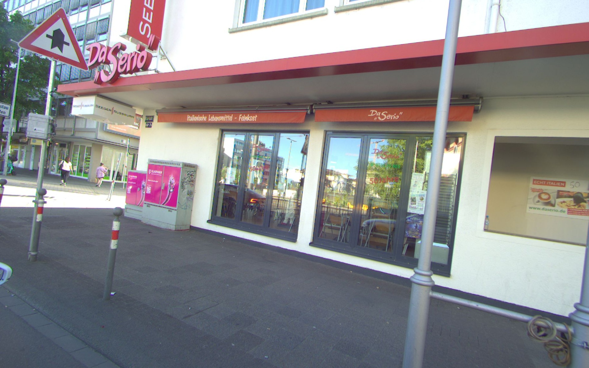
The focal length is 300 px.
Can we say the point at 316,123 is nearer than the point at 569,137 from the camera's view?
No

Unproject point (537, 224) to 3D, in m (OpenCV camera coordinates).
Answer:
(4.96, 0.65, 6.20)

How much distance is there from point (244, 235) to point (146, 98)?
4568 mm

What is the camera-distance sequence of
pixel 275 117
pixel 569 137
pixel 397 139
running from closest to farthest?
pixel 569 137 → pixel 397 139 → pixel 275 117

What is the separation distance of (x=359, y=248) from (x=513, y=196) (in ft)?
11.7

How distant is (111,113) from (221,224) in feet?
15.6

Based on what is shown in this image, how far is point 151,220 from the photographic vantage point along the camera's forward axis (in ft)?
27.0

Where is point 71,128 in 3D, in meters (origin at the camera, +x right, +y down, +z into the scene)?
(-19.59, -5.35, 26.46)

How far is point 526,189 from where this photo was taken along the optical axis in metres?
6.33

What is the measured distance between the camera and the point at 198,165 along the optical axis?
26.9 ft

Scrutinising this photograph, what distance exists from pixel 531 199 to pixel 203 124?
25.9 feet

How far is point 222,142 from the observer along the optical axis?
7913 millimetres

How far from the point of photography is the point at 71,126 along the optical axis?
1043 inches

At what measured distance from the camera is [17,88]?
21.2 metres

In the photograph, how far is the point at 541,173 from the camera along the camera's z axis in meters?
6.24

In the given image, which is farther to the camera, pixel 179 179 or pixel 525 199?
pixel 179 179

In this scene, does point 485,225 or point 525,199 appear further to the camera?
point 525,199

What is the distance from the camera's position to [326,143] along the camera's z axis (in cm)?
646

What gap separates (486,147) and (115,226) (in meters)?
8.16

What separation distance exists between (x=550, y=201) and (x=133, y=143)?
28.9 m

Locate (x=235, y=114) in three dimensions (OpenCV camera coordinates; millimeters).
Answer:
(-1418, -1761, 7162)

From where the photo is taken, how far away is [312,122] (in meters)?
6.58

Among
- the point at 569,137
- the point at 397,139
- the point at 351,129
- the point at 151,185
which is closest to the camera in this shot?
the point at 569,137
